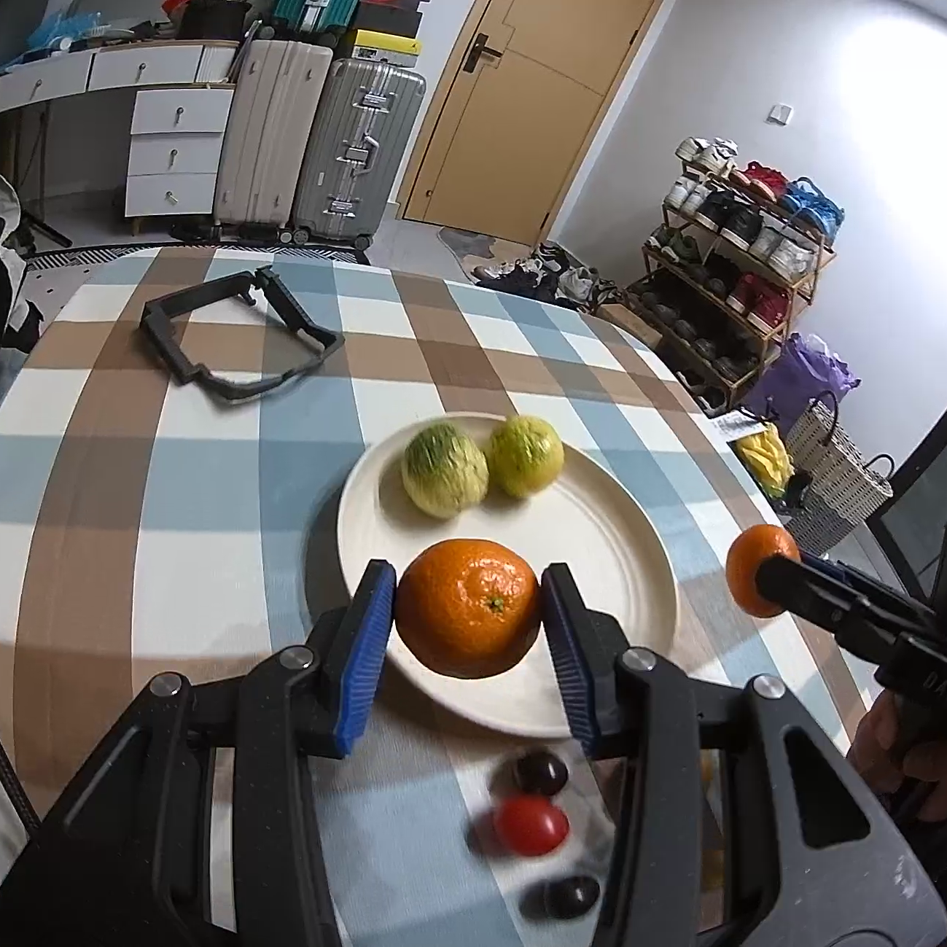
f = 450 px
- Imagine someone sliding the shoe rack at pixel x=801, y=293 over to the large orange at pixel x=465, y=599. Right or left, in the image?
= left
- In the wrist camera's frame, what's the left/right, up/down and forward/back translation from the white plate at pixel x=587, y=523 to the shoe rack at pixel x=801, y=293? [mm]
= 1121 right / 628 up / 915 forward
- To be at the large orange at pixel x=465, y=599, must the white plate at pixel x=587, y=523 go farther from the camera or closer to it?
= closer
- Is a gripper opening of 24 mm too small to fit around the large orange at pixel x=465, y=599?
= yes
- To land on the large orange at pixel x=465, y=599, should the shoe rack at pixel x=801, y=293 move up or down on screen?
= down
